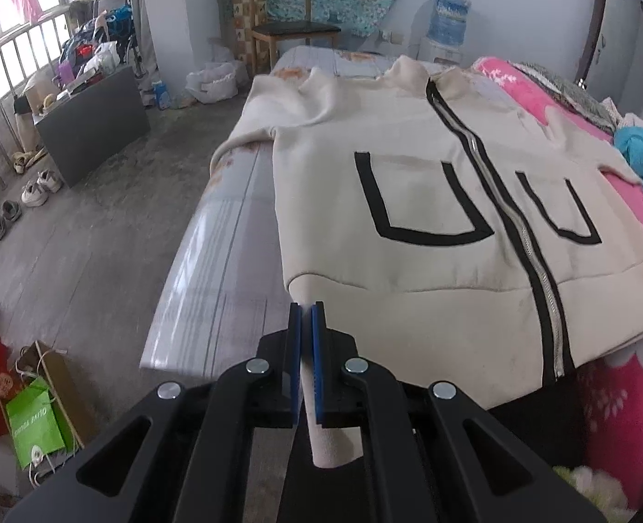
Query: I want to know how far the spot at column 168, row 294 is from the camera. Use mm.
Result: 192 mm.
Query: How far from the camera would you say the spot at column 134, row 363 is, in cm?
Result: 58.7 cm.
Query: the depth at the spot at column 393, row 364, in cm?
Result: 14.5 cm.
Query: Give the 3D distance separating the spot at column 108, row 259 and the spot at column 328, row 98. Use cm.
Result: 85.5 cm.
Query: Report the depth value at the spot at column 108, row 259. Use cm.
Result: 74.7 cm.
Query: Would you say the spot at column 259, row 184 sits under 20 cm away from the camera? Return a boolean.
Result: False
